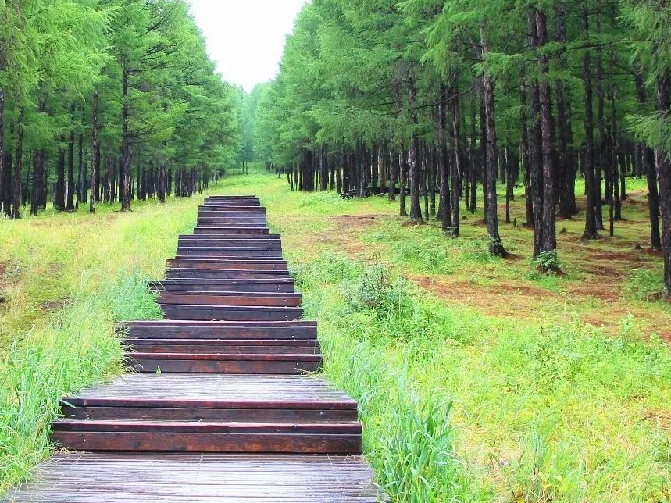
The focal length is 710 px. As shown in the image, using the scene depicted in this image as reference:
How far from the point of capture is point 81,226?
954 inches

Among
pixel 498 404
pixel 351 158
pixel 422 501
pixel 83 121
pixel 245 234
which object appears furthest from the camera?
pixel 351 158

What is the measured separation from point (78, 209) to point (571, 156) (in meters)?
24.2

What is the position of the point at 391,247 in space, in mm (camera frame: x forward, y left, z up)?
(18547, -1272, 172)

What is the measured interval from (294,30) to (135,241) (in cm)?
3339

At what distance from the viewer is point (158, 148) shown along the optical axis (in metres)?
37.7

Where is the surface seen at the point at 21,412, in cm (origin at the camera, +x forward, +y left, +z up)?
(529, 241, -122)

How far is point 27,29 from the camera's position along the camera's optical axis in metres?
13.9

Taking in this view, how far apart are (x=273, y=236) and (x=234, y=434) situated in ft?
31.4

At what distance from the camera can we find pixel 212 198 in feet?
78.1

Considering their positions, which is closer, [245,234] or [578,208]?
[245,234]

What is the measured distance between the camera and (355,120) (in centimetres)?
2262

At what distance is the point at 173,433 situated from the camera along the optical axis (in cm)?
545

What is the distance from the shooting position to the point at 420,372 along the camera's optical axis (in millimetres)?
7620

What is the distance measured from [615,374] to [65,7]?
14141 mm

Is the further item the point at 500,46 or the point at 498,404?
the point at 500,46

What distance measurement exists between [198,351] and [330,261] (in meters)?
6.28

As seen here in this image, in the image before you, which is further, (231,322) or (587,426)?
(231,322)

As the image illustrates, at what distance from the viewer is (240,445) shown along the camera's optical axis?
5.49m

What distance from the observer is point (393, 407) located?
18.8ft

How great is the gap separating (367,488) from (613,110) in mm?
23462

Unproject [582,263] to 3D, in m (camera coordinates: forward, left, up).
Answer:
(18.39, -5.69, -0.16)

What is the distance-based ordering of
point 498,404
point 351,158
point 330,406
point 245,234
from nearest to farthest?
point 330,406
point 498,404
point 245,234
point 351,158
